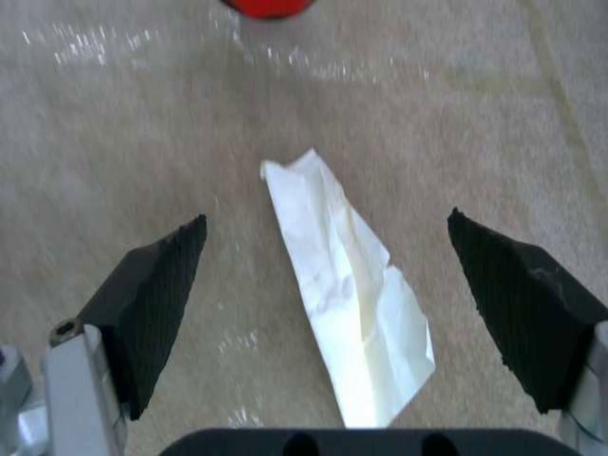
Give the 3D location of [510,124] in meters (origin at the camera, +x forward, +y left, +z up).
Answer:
(0.510, -0.343, 0.130)

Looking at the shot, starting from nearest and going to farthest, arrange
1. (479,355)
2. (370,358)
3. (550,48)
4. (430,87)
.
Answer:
(370,358), (479,355), (430,87), (550,48)

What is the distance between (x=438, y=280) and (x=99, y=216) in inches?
15.20

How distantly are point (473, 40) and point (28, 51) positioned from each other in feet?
2.115

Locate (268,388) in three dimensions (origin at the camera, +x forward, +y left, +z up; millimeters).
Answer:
(299, 36, -118)

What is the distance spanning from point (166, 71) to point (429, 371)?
37.3 centimetres

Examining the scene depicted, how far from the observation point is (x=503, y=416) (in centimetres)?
35.8

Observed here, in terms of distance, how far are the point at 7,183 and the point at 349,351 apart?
0.346m

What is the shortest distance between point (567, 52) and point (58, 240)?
874 millimetres

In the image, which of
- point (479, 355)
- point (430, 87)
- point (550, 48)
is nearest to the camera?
point (479, 355)

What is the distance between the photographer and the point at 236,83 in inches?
15.18

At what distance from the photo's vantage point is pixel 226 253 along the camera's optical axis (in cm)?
32.4

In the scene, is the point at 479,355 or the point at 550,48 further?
the point at 550,48

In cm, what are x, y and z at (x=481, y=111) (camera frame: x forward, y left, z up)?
(49.7, -28.6, 14.2)

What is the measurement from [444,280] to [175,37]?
1.343 ft

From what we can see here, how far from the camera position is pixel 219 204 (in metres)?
0.337

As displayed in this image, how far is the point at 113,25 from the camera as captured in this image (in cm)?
36.1

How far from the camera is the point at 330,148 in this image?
15.64 inches

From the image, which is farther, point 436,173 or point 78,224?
point 436,173

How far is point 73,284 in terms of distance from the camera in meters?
0.280

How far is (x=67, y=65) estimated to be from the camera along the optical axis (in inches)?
13.16

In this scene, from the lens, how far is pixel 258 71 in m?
0.399

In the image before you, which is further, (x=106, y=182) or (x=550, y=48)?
(x=550, y=48)
